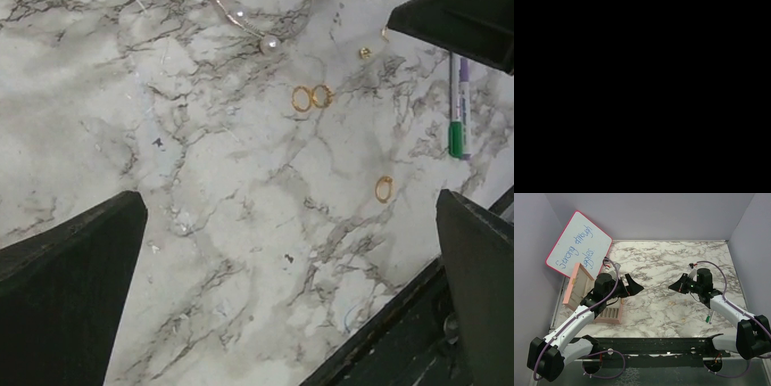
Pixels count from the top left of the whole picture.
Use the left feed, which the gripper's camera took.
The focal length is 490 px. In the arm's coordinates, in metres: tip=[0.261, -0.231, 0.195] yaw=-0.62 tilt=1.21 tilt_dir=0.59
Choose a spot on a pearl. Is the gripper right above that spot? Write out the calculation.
Pearl: pixel (267, 43)
Going straight down, the gripper lands at: (78, 218)
Error right in the image ≈ 0.125 m
Error up in the image ≈ 0.136 m
Image right, in the arm's axes = (cos(yaw), sin(yaw)) = (cos(-0.62), sin(-0.62)) = (0.814, -0.581)
Image up, in the arm's axes = (-sin(yaw), cos(yaw)) = (0.581, 0.814)
Move = error right × image right + error up × image up = 0.125 × (0.814, -0.581) + 0.136 × (0.581, 0.814) = (0.181, 0.038) m
Goal = tip + move = (0.261, -0.231) + (0.181, 0.038) = (0.442, -0.193) m
Length of the move = √(0.181² + 0.038²) = 0.185 m
Lined up (within 0.02 m)? 0.185 ≥ 0.02, so no
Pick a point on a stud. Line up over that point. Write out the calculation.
Stud: pixel (365, 51)
Going straight down, the gripper lands at: (78, 218)
Error right in the image ≈ 0.246 m
Error up in the image ≈ 0.162 m
Image right, in the arm's axes = (cos(yaw), sin(yaw)) = (cos(-0.62), sin(-0.62)) = (0.814, -0.581)
Image up, in the arm's axes = (-sin(yaw), cos(yaw)) = (0.581, 0.814)
Move = error right × image right + error up × image up = 0.246 × (0.814, -0.581) + 0.162 × (0.581, 0.814) = (0.294, -0.011) m
Goal = tip + move = (0.261, -0.231) + (0.294, -0.011) = (0.555, -0.242) m
Length of the move = √(0.294² + (-0.011)²) = 0.294 m
Lined up before the move (within 0.02 m)? 0.294 ≥ 0.02, so no
